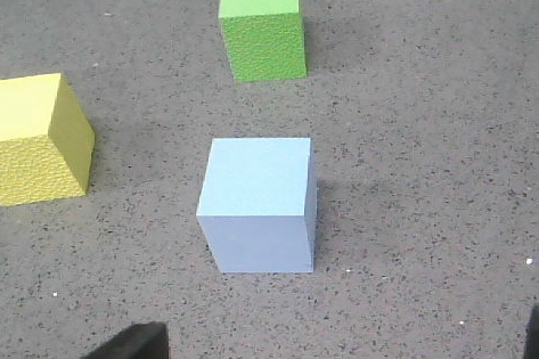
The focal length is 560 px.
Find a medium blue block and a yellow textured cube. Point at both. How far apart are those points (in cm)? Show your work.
Medium blue block: pixel (256, 209), depth ~ 30.8 cm
Yellow textured cube: pixel (34, 129), depth ~ 35.6 cm
Offset in the image plane ~ 15.6 cm
Depth offset = 35.6 - 30.8 = 4.8 cm
Total distance = sqrt(offset in the image plane**2 + depth offset**2) = sqrt(15.6**2 + 4.8**2) = 16.3 cm
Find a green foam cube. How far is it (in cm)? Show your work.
Pixel: (259, 15)
Opposite edges: (222, 31), (302, 25)
Size in pixels = sqrt((302 - 222)**2 + (31 - 25)**2) = 80 px
Physical size ~ 6.1 cm
Distance from the camera = focal length * physical size / size in pixels = 560 * 6.1 / 80 = 42.7 cm
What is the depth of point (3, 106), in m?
0.370
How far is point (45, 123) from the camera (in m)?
0.358
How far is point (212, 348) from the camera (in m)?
0.326
